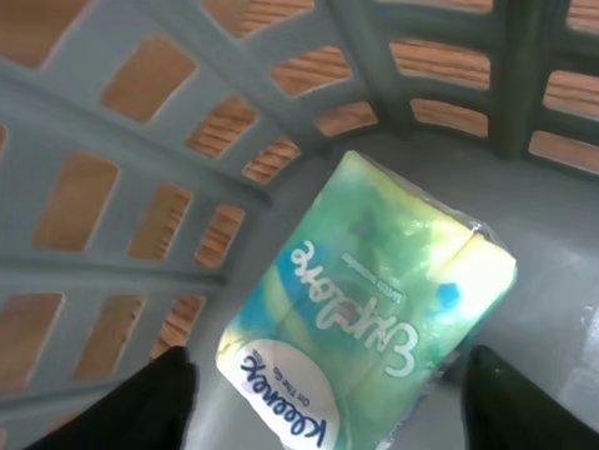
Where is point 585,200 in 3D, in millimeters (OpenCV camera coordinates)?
(71, -6, 97)

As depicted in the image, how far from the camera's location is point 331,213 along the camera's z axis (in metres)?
0.11

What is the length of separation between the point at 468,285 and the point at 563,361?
1.35 inches

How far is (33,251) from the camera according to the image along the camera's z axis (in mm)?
87

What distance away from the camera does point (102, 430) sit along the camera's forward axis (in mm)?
62

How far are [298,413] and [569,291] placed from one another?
77 millimetres

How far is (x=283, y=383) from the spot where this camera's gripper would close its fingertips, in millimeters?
18

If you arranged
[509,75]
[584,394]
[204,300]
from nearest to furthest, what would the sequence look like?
[509,75] < [584,394] < [204,300]

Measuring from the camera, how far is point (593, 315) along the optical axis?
9.7cm

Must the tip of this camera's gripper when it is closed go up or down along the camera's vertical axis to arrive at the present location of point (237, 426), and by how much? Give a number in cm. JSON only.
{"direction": "down", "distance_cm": 3.4}

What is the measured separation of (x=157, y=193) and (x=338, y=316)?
56 millimetres

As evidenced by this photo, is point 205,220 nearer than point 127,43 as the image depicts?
No

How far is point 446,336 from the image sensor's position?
0.308 feet

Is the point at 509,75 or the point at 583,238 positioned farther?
the point at 583,238

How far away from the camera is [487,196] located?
109mm

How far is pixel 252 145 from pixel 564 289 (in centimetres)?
9.0

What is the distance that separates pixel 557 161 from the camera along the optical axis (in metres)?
0.09

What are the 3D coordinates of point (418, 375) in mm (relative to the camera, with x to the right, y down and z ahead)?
(28, 36, 95)

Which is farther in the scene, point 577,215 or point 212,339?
point 212,339

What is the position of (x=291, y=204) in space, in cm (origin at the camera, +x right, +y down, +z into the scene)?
(-0.3, -0.7, 13.2)

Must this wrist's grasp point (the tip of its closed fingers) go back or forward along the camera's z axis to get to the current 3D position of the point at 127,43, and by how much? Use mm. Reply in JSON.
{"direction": "back", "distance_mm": 20}

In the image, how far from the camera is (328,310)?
0.11 m

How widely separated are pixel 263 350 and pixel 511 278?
0.218ft

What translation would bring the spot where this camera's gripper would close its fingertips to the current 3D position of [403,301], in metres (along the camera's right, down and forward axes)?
(0.023, -0.015, 0.003)

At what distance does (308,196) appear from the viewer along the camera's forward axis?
13.0 cm

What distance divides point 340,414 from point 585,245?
0.247 ft

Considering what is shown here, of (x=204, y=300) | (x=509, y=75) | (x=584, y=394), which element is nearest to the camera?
(x=509, y=75)
